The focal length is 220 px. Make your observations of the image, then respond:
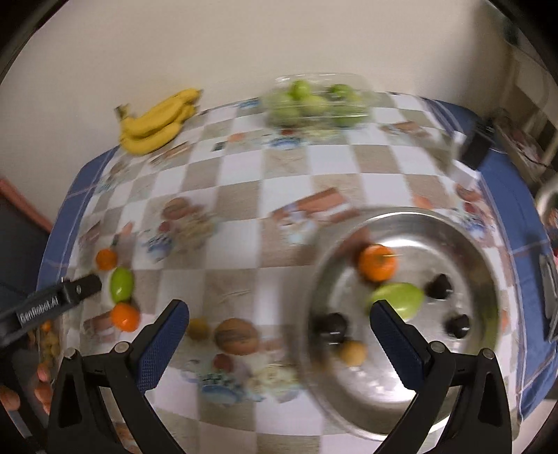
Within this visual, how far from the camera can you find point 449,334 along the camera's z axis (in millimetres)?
159

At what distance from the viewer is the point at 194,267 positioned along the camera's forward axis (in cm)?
24.7

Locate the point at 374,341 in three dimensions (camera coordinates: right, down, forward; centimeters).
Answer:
(9.5, 10.0, 17.8)

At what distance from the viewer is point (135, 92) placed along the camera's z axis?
1.106 feet

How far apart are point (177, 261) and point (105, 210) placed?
0.257 metres

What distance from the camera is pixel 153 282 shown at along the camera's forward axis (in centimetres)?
24.7

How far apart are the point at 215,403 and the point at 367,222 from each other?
248mm

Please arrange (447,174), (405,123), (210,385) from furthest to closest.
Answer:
1. (405,123)
2. (447,174)
3. (210,385)

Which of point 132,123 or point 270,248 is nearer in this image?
point 270,248

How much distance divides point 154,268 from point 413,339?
29.2 cm

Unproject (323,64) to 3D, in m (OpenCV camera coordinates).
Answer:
(0.094, -0.359, 0.322)

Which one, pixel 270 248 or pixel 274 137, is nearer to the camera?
pixel 270 248

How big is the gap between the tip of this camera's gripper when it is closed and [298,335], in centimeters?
6.0

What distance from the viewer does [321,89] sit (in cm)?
33.5

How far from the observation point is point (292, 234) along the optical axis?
24.3 cm

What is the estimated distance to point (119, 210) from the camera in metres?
0.323

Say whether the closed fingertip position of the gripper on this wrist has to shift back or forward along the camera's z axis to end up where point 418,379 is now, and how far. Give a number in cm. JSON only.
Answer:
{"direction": "back", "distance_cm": 7.7}

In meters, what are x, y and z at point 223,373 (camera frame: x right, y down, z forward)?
(-0.057, 0.138, 0.187)

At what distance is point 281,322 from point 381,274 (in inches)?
4.29

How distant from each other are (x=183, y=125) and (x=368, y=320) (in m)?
0.507

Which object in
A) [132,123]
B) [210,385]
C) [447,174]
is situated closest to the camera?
[210,385]

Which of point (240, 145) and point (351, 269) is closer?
point (351, 269)

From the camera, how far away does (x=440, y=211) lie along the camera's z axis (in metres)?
0.220

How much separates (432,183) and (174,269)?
37.4 cm

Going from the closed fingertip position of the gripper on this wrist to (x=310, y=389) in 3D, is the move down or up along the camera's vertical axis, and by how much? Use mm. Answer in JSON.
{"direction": "down", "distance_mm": 87}

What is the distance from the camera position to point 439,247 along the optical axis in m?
0.196

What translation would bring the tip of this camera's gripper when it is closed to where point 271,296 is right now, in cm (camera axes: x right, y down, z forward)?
(-0.8, 2.2, 8.9)
